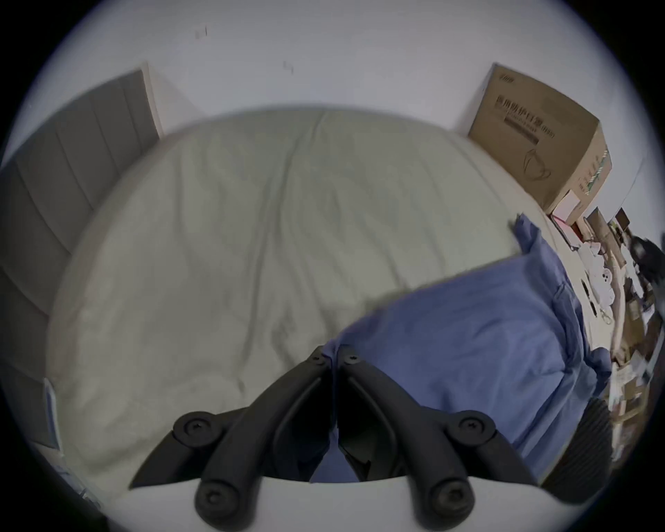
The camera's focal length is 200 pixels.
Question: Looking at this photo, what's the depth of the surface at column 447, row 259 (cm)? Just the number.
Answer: 22.4

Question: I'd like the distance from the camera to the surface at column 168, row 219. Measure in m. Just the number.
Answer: 0.205

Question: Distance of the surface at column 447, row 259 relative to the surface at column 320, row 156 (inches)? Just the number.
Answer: 10.4

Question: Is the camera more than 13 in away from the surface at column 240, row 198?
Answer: no

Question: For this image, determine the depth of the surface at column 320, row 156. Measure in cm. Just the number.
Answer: 31.2

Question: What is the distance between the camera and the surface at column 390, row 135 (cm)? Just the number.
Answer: 43.1

